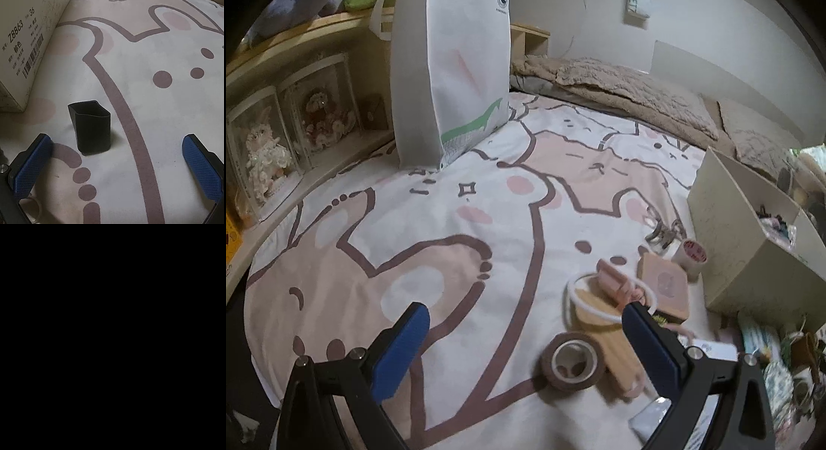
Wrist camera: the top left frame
[INFO] length (the small black cup-like box at 92,128): 3.8 centimeters
[INFO] the small black cup-like box at 92,128 est. width: 2.4 centimeters
[INFO] the small black cup-like box at 92,128 distance from lens: 9.7 centimeters
